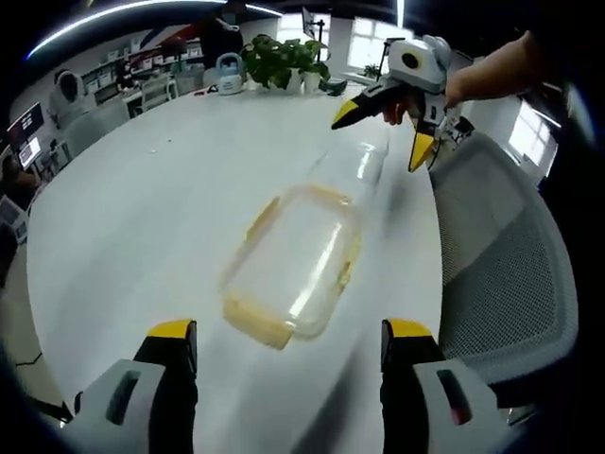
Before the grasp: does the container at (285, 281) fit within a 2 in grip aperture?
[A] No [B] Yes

A

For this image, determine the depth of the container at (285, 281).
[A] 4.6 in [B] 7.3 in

B

